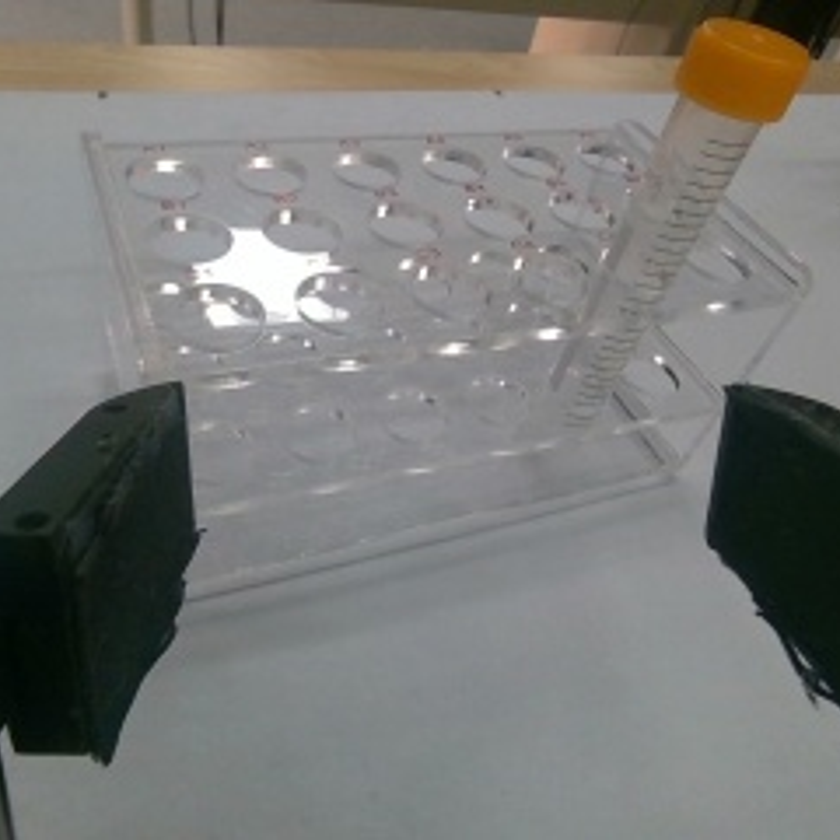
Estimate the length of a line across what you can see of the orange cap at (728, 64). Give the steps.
Actual span ≈ 2.0 cm
Edges: (687, 48), (794, 91)
Span in the image = √((794 − 687)² + (91 − 48)²) = 115 px
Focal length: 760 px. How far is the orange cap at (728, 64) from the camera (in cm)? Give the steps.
Depth = focal length × actual span / span in the image = 760 × 2.0 / 115 = 13.2 cm
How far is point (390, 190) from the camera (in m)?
0.177
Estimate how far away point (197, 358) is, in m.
0.132
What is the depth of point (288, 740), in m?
0.157
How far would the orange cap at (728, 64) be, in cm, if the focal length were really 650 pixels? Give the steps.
Depth = focal length × actual span / span in the image = 650 × 2.0 / 115 = 11.3 cm
